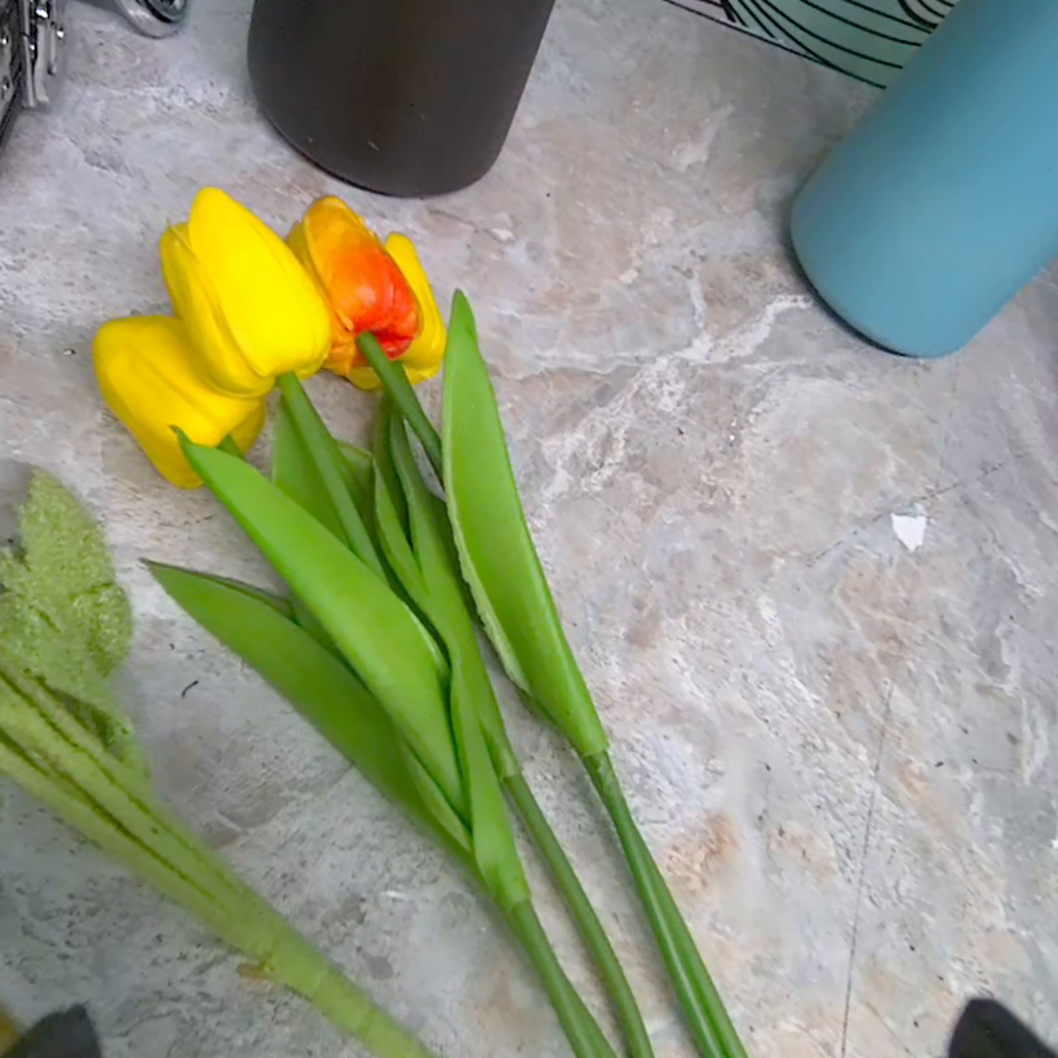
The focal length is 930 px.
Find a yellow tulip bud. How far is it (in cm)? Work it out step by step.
Pixel: (250, 305)
Edges: (177, 315), (301, 264)
Size in pixels = √((301 - 177)² + (315 - 264)²) = 134 px
Actual size ≈ 3.1 cm
Depth = focal length · actual size / size in pixels = 930 · 3.1 / 134 = 21.5 cm
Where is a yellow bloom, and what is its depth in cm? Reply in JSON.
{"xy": [157, 391], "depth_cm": 23.4}
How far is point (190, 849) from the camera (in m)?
0.199
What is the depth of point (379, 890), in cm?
22.4
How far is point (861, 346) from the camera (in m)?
0.418
